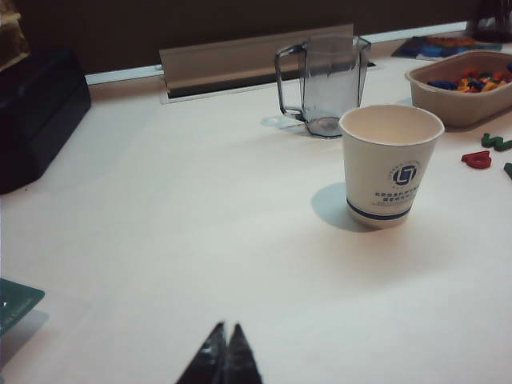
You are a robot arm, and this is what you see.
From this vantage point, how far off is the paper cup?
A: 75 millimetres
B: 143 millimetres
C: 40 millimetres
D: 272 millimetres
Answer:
D
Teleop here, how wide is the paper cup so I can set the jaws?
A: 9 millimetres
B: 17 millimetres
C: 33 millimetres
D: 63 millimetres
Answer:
D
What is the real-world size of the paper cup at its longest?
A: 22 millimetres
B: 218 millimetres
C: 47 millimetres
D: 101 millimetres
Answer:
D
